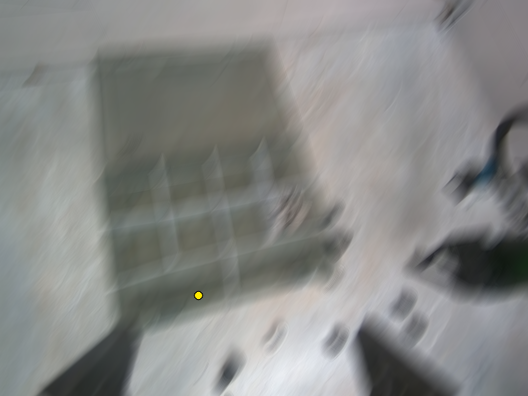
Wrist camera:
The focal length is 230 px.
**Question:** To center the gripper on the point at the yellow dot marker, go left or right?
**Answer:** left

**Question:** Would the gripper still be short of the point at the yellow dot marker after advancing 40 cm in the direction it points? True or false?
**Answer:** false

